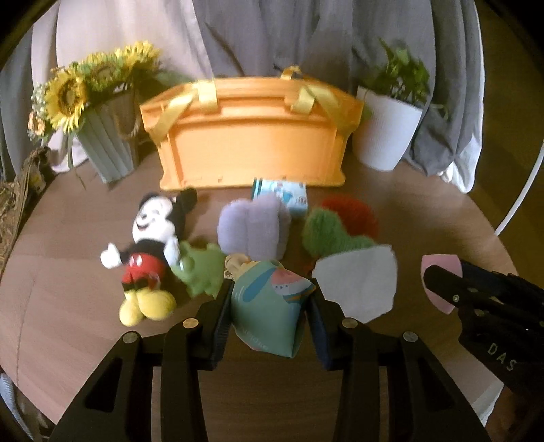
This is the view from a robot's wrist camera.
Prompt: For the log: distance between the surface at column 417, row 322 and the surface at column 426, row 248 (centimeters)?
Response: 12.3 centimeters.

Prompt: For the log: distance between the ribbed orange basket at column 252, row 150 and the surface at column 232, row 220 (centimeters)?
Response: 13.0 centimeters.

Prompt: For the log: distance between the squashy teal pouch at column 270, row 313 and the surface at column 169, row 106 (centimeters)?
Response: 23.5 centimeters.

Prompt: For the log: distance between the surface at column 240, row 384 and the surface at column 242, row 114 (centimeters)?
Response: 27.7 centimeters.

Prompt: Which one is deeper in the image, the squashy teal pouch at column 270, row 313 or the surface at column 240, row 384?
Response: The surface at column 240, row 384.

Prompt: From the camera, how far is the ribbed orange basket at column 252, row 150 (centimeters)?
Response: 26.4 centimeters.

